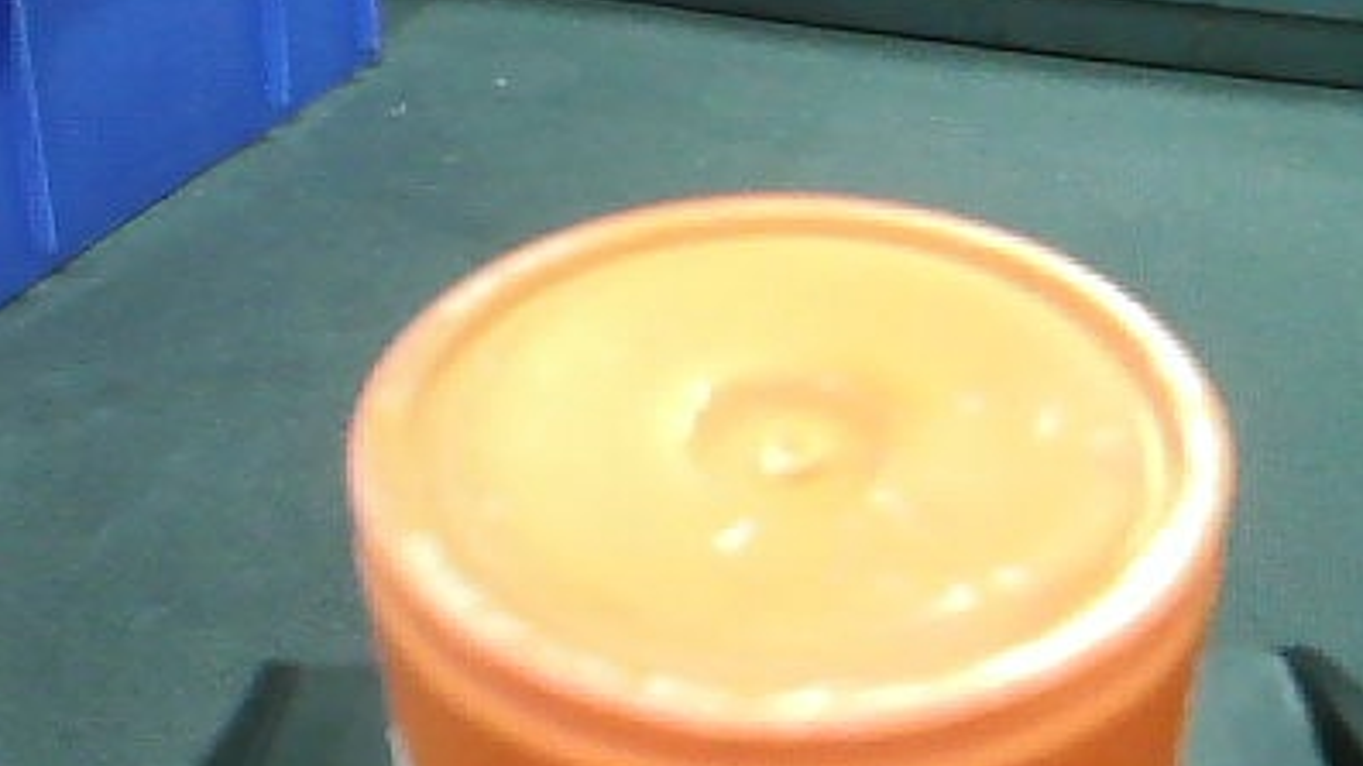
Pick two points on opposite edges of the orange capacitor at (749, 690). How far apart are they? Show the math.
Actual size ≈ 3.8 cm
Opposite edges: (386, 690), (1193, 690)
Size in the image = 1193 - 386 = 807 px
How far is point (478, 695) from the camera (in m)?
0.07
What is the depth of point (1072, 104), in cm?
94.5
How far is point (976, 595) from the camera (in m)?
0.07
